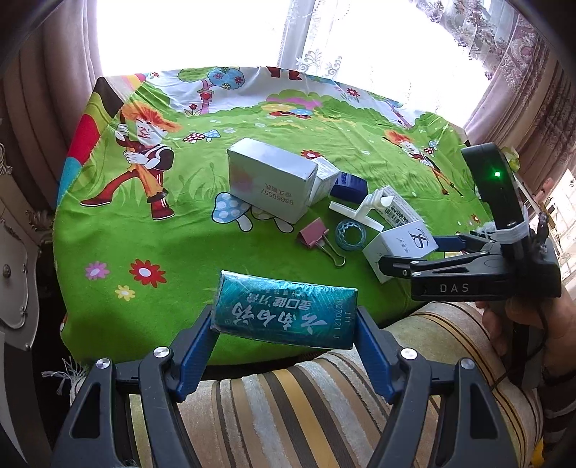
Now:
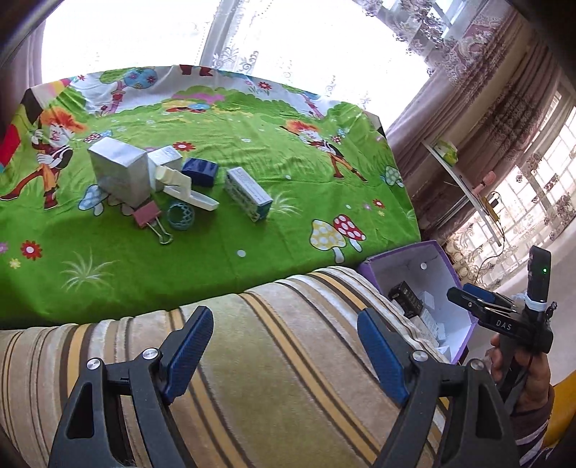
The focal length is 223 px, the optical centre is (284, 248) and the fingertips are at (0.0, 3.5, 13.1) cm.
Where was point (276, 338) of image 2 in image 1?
[469, 351]
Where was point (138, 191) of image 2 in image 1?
[302, 206]
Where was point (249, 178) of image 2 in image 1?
[401, 198]
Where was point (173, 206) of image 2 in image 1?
[349, 226]
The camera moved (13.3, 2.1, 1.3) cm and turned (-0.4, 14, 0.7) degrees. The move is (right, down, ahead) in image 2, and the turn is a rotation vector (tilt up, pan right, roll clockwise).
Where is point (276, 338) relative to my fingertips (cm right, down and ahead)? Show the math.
Same point in image 1: (469, 351)
Lens distortion: too large to triangulate
Estimated depth: about 14.3 cm
Right of the camera: about -0.5 cm
Down from the camera: about 6.1 cm
Offset = (right, down, depth) - fingertips = (-0.5, 6.1, 14.3) - (0.0, 3.5, 13.1) = (-0.5, 2.6, 1.2) cm
If I closed now, would that point be between the fingertips? no
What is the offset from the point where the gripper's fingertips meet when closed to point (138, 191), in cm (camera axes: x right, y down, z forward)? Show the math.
Same point in image 1: (302, 206)
Lens distortion: too large to triangulate
Estimated depth: about 21.2 cm
Right of the camera: about -17.0 cm
Down from the camera: about -6.7 cm
Offset = (right, down, depth) - fingertips = (-17.0, -6.7, 21.2) - (0.0, 3.5, 13.1) = (-17.0, -10.2, 8.1) cm
If I closed now, would that point be between the fingertips? no
